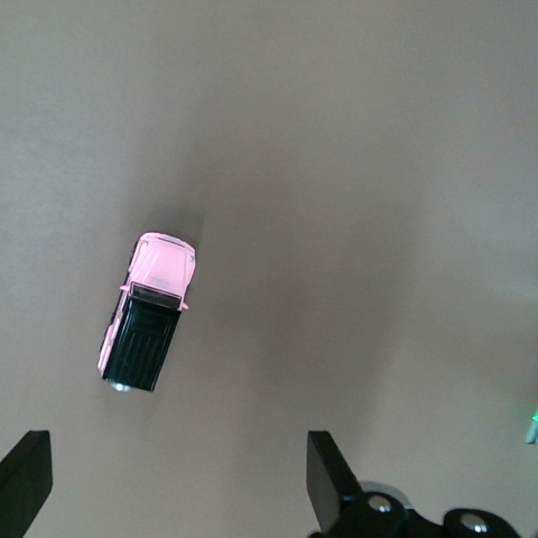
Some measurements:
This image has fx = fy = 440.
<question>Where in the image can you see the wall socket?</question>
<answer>I'd need a view that shows the wall socket, and this one doesn't.</answer>
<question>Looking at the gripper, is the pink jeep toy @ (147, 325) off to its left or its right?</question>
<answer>Left.</answer>
